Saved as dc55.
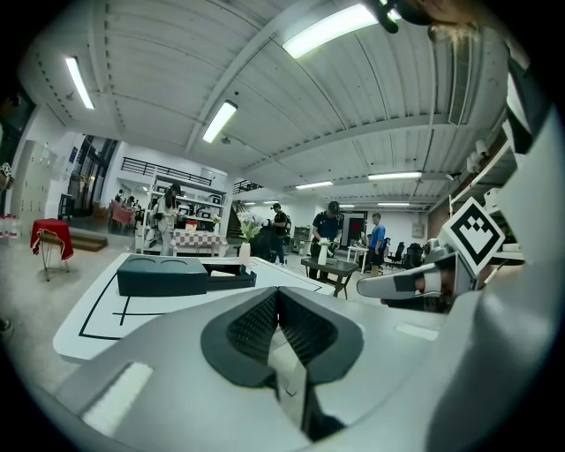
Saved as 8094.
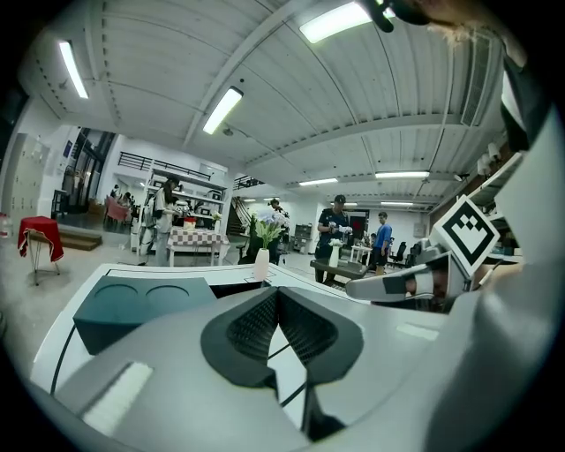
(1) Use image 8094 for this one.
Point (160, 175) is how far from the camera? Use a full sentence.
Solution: Point (160, 175) is at a depth of 2.37 m.
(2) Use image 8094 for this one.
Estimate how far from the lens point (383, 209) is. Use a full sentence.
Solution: From where the picture was taken, point (383, 209) is about 4.71 m away.
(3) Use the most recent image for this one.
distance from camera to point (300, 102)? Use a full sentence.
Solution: The camera's distance to point (300, 102) comes out to 1.60 m.
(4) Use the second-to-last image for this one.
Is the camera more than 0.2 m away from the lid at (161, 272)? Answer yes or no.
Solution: Yes.
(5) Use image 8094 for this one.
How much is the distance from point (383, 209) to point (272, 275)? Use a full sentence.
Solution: The Euclidean distance from point (383, 209) to point (272, 275) measures 6.06 m.
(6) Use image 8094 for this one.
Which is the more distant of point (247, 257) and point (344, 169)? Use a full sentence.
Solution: Of the two, point (247, 257) and point (344, 169), the farther is point (344, 169).
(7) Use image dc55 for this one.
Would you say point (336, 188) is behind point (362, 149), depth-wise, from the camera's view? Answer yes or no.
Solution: Yes.
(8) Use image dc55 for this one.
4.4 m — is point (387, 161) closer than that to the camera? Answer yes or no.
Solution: Yes.
